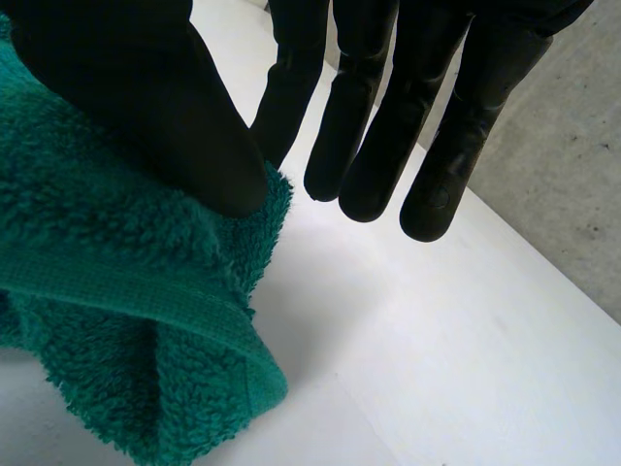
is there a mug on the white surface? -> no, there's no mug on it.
What is the depth value of the grey wall located at (572, 194) (cm)? -> 56.6 centimeters.
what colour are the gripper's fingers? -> the fingers are black.
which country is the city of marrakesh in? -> marrakesh is in morocco.
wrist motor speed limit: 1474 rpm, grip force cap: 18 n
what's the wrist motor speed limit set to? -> 1474 rpm
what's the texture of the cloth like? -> fluffy, looped terry pile
